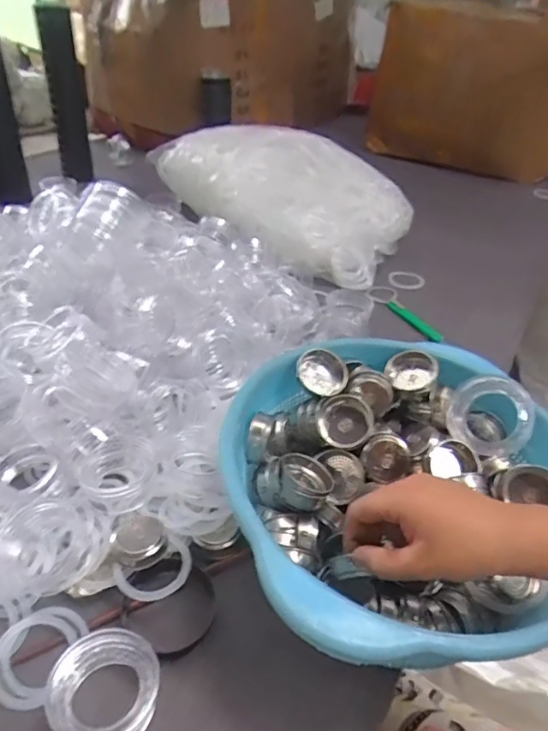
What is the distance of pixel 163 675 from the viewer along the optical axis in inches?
14.59

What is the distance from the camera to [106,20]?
1280 millimetres

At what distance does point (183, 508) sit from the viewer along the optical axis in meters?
0.461

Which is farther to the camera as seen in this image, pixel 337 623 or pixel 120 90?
pixel 120 90

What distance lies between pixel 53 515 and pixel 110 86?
1307 mm

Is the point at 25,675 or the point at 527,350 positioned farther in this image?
the point at 527,350

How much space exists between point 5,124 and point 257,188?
0.519 m

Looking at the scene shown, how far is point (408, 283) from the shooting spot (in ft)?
2.923

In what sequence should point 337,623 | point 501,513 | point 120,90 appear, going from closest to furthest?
point 337,623, point 501,513, point 120,90

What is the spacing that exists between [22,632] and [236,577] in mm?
159

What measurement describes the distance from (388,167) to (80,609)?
56.53 inches

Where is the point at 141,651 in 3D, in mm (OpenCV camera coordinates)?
(-90, 196, 362)

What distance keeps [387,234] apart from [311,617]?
2.362 feet

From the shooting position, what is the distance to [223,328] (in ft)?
1.850

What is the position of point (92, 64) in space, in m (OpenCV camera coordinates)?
(-0.476, -0.788, 1.387)

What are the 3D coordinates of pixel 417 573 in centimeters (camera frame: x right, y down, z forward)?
(8.9, 12.9, 32.8)

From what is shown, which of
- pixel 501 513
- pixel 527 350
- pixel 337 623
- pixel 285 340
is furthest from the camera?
pixel 527 350

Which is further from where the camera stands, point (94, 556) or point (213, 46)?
point (213, 46)

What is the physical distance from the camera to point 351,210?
0.859 metres

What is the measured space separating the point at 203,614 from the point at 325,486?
0.449 ft

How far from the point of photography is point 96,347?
51.7 cm

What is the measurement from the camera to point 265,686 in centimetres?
37.2

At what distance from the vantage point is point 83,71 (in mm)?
1431
